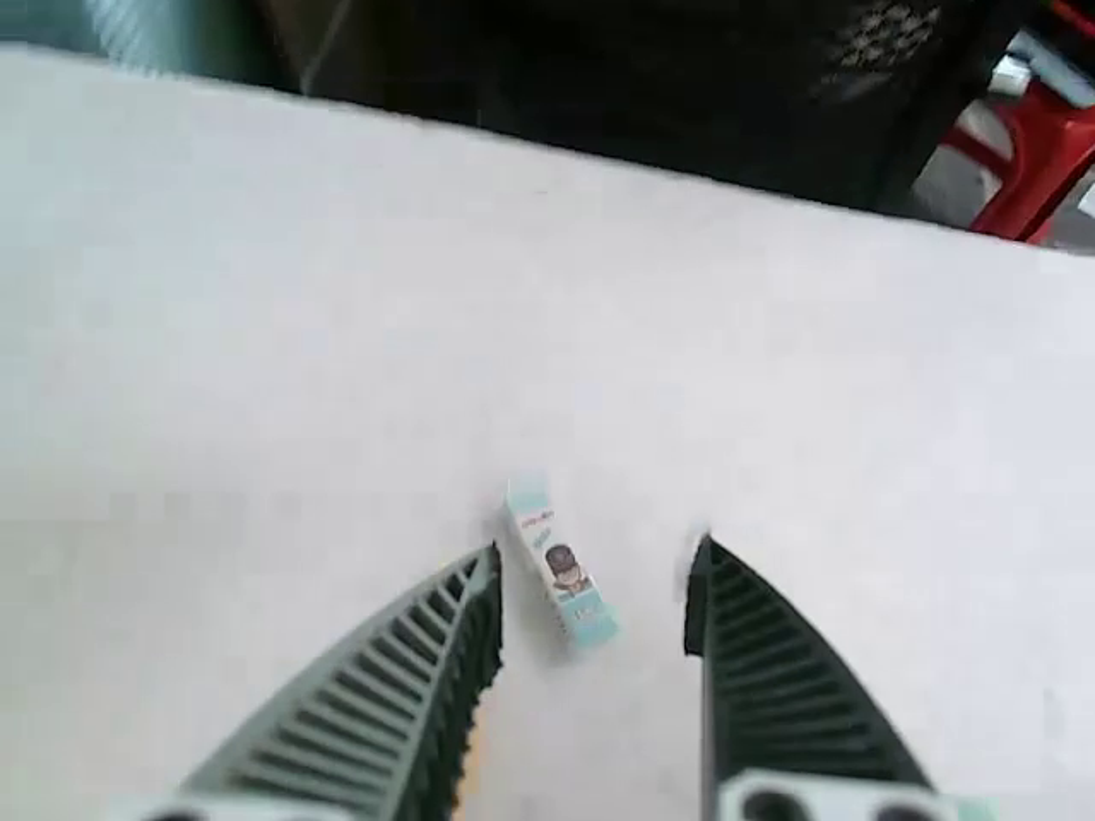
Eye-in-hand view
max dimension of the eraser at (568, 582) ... 6 cm
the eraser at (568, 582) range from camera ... 25 cm
